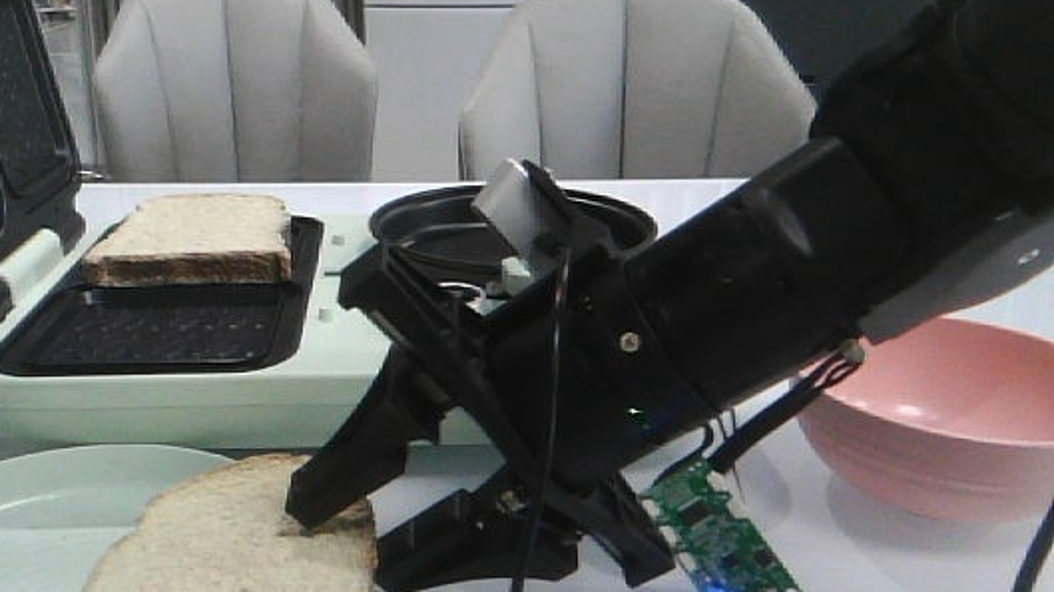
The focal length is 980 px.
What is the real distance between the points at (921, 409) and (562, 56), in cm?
104.0
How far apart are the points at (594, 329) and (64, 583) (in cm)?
22.4
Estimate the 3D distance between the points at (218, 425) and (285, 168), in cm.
145.5
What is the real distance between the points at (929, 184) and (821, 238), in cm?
2.9
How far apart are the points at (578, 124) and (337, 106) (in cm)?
53.6
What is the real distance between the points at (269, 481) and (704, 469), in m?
0.172
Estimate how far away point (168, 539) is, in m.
0.367
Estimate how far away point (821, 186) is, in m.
0.270
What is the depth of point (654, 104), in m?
1.395
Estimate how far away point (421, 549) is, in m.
0.355
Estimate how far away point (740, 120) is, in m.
1.341
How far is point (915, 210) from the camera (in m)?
0.256
